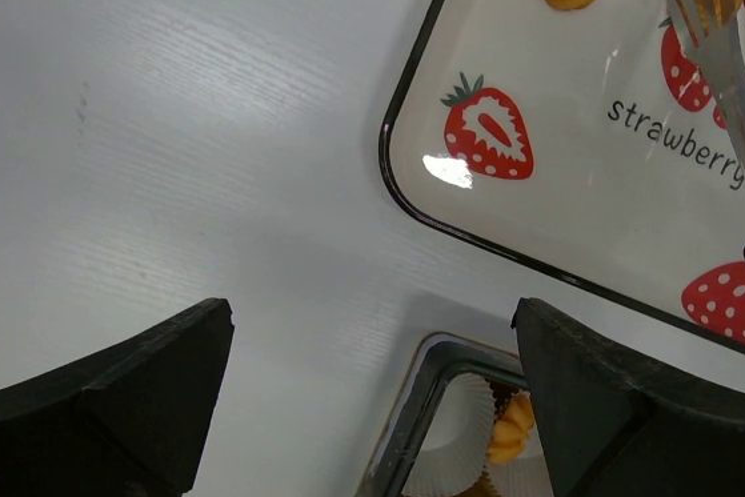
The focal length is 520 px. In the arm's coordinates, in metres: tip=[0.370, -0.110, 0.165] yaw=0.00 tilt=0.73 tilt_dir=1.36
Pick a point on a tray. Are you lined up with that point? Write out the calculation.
Tray: at (636, 213)
Going straight down, the gripper lands at: (335, 234)
Offset right in the picture ≈ 0.185 m
Offset up in the picture ≈ 0.007 m
Picture right, in the arm's axes = (cos(yaw), sin(yaw)) = (cos(0.00), sin(0.00)) = (1.000, 0.000)
Picture up, in the arm's axes = (-sin(yaw), cos(yaw)) = (0.000, 1.000)
Move = offset right * picture right + offset up * picture up = 0.185 * (1.000, 0.000) + 0.007 * (0.000, 1.000) = (0.185, 0.007) m
Target = tip + move = (0.370, -0.110) + (0.185, 0.007) = (0.555, -0.103) m
Length of the move = sqrt(0.185^2 + 0.007^2) = 0.185 m
Lined up (within 0.02 m)? 0.185 >= 0.02, so no
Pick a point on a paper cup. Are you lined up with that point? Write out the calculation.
Paper cup: at (449, 463)
Going straight down, the gripper lands at: (335, 234)
Offset right in the picture ≈ 0.064 m
Offset up in the picture ≈ -0.143 m
Picture right, in the arm's axes = (cos(yaw), sin(yaw)) = (cos(0.00), sin(0.00)) = (1.000, 0.000)
Picture up, in the arm's axes = (-sin(yaw), cos(yaw)) = (0.000, 1.000)
Move = offset right * picture right + offset up * picture up = 0.064 * (1.000, 0.000) + (-0.143) * (0.000, 1.000) = (0.064, -0.143) m
Target = tip + move = (0.370, -0.110) + (0.064, -0.143) = (0.434, -0.253) m
Length of the move = sqrt(0.064^2 + (-0.143)^2) = 0.157 m
Lined up (within 0.02 m)? 0.157 >= 0.02, so no
